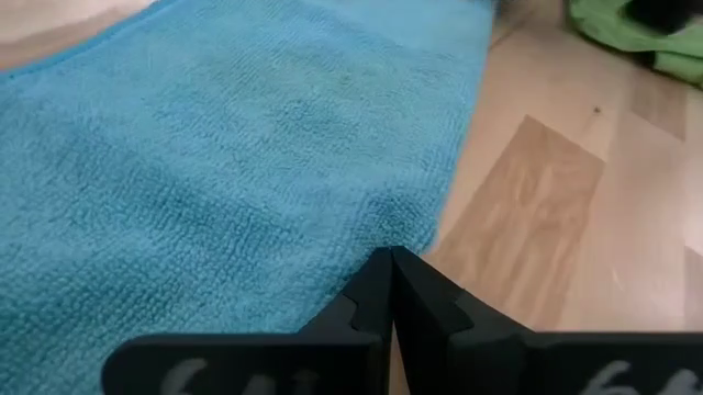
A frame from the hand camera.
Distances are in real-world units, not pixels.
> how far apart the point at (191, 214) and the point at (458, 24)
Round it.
I get 19 cm.
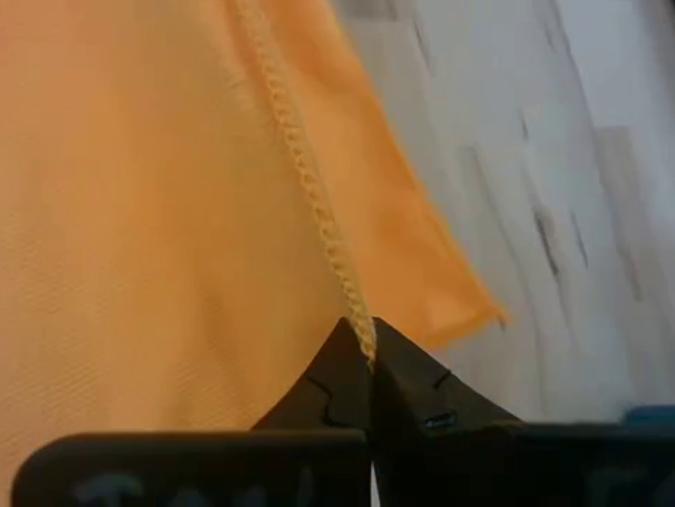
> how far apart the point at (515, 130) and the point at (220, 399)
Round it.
I get 18 cm.
